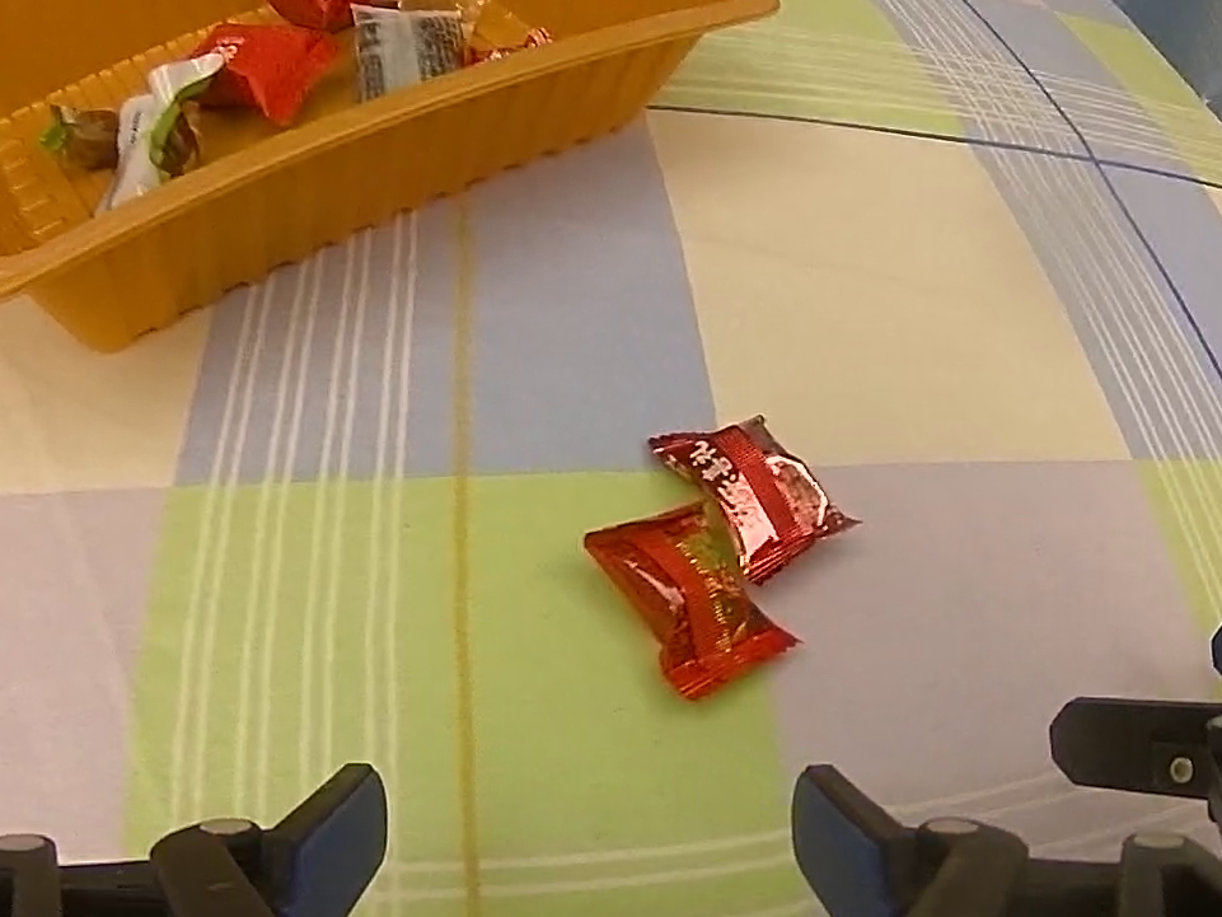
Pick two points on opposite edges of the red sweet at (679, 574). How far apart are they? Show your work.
Physical size ≈ 4.3 cm
Endpoints: (645, 519), (740, 675)
Size in pixels = √((740 - 645)² + (675 - 519)²) = 183 px
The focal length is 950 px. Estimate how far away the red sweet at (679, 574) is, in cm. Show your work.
Distance = focal length × physical size / size in pixels = 950 × 4.3 / 183 = 22.3 cm
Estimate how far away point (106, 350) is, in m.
0.25
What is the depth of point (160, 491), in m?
0.23
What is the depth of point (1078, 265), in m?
0.33
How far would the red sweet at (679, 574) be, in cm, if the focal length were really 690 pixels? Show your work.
Distance = focal length × physical size / size in pixels = 690 × 4.3 / 183 = 16.2 cm
